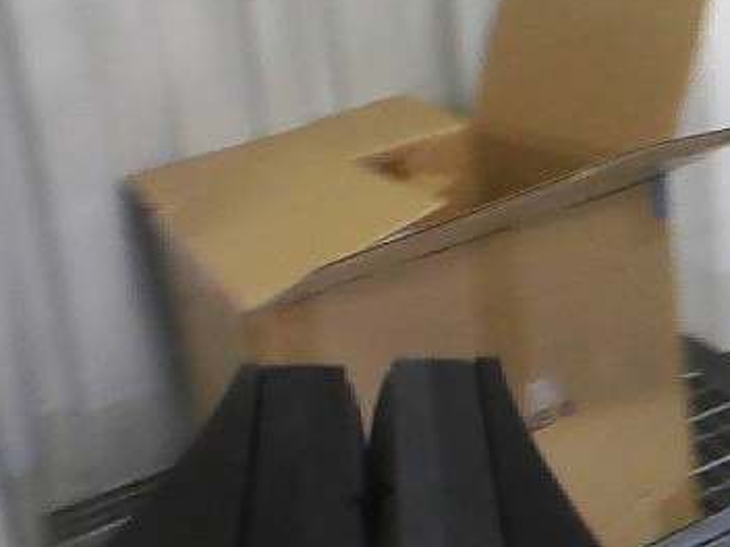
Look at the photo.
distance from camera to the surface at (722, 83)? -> 5.5 feet
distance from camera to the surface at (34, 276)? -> 5.0 feet
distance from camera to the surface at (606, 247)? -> 3.6 feet
